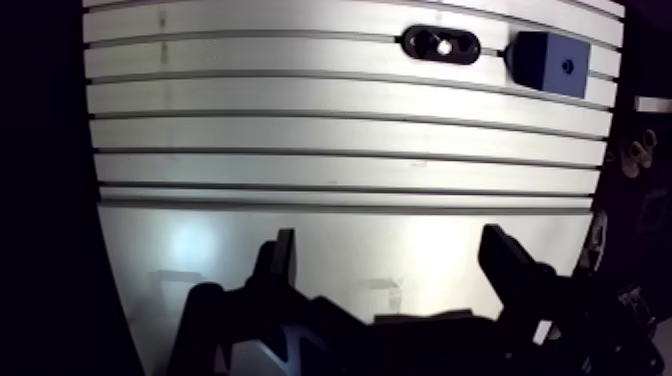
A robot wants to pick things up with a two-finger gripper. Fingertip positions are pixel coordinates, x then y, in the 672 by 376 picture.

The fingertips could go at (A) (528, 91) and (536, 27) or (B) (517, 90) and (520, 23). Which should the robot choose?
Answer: A

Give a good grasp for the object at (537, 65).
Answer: [[544, 95], [551, 29]]

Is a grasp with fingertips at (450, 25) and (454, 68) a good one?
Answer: Yes

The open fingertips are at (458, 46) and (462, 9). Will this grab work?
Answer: No

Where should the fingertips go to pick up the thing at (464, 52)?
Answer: [[442, 69], [449, 23]]

